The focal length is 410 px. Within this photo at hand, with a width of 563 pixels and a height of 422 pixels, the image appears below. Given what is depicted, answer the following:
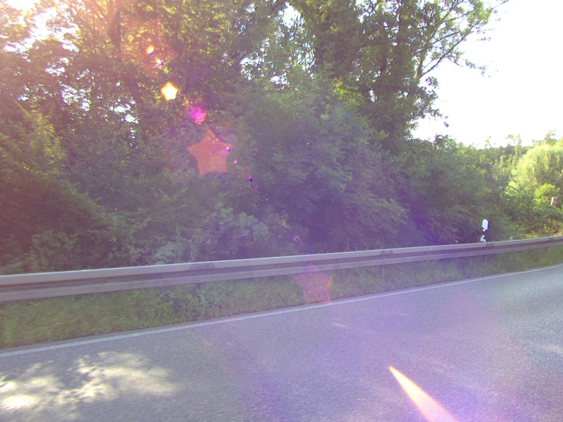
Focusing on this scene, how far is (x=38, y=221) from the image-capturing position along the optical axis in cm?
805

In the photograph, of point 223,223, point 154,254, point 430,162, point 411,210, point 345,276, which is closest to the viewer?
point 154,254

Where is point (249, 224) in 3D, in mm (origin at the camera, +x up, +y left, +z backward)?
(-267, 688, -8665)

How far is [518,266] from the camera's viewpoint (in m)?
11.0

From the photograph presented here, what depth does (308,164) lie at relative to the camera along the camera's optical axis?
30.4 ft

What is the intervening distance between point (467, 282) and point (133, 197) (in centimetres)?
719

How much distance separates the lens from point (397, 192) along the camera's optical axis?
10.8 metres

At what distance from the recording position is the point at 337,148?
11223mm

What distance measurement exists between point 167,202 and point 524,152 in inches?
2369

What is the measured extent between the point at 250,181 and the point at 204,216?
1.67m

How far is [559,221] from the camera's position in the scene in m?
25.7

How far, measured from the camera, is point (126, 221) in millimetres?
8333

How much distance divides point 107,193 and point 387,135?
956cm

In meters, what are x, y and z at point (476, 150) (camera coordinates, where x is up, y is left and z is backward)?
(4.70, -15.75, -33.40)

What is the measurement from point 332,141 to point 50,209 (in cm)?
669

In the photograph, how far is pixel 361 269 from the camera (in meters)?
8.21

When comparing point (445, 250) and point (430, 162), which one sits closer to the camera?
point (445, 250)

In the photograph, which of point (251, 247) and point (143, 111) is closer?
point (251, 247)

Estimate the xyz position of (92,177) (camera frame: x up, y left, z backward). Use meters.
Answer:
(0.66, 3.83, -8.21)

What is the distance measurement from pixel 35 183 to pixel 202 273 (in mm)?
3553

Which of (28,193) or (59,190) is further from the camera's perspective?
(28,193)

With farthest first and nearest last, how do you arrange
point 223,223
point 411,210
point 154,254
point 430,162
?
point 411,210 > point 430,162 > point 223,223 > point 154,254

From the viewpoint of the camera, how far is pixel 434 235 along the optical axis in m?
10.5
